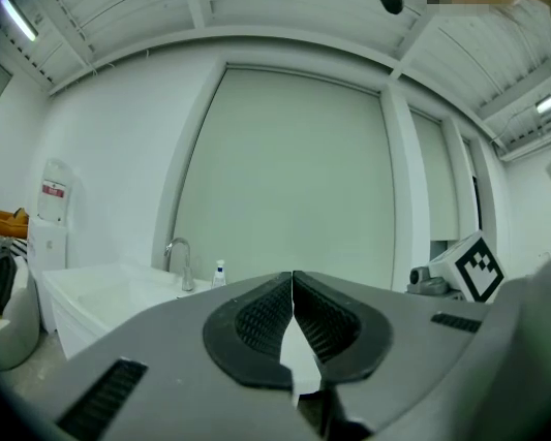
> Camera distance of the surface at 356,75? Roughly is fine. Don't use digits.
Nine hundred nine millimetres.
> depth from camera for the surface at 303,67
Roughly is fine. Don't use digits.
Nine hundred forty-one millimetres.
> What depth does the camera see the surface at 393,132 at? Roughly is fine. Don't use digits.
Nine hundred fifteen millimetres.
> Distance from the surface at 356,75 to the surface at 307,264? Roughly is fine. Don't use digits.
One thousand six hundred four millimetres.
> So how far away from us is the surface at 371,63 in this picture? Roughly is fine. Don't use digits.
Eight hundred sixty-four millimetres.
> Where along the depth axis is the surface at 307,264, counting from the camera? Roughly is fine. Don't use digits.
Nine hundred two millimetres.
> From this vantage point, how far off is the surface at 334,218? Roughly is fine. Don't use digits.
Nine hundred twenty-seven millimetres.
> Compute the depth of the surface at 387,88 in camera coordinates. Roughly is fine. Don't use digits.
Eight hundred ninety-seven millimetres.
